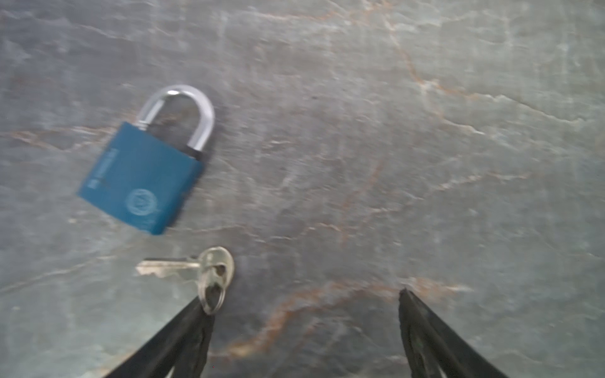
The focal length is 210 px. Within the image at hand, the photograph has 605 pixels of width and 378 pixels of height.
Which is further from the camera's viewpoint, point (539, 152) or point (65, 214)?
point (539, 152)

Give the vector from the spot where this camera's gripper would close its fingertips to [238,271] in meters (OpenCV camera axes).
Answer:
(-0.031, -0.011, 0.006)

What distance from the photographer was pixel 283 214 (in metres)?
0.105

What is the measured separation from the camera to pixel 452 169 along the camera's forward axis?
0.376ft

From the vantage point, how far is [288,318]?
10.0cm

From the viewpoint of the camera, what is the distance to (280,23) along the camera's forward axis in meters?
0.117

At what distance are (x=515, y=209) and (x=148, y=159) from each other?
0.183 metres

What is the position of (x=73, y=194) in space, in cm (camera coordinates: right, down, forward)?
(-10.9, 0.5, 10.0)

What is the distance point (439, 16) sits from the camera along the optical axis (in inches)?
4.92

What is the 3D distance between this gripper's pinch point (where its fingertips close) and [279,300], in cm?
1.3

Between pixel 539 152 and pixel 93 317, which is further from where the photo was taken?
pixel 539 152

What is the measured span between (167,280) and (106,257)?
29 millimetres

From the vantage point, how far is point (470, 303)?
0.107m

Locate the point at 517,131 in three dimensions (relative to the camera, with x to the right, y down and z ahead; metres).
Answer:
(0.120, -0.027, 0.120)

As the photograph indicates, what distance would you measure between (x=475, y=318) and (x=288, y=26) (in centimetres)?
17.4

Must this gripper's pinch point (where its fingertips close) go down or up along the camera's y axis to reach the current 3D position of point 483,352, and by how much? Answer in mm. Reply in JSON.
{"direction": "down", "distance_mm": 28}

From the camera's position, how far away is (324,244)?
105 millimetres

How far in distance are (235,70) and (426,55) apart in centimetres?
10.7

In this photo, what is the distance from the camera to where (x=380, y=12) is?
122 millimetres

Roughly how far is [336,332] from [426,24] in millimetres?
165

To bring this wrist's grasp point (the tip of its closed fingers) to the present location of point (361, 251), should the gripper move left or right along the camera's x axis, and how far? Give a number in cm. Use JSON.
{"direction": "right", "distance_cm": 2.9}

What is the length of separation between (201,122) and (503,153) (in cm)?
16.0

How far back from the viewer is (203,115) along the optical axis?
0.327 feet

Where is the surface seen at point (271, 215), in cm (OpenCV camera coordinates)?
(-1.7, 1.6, 10.5)

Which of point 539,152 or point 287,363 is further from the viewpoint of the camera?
point 539,152
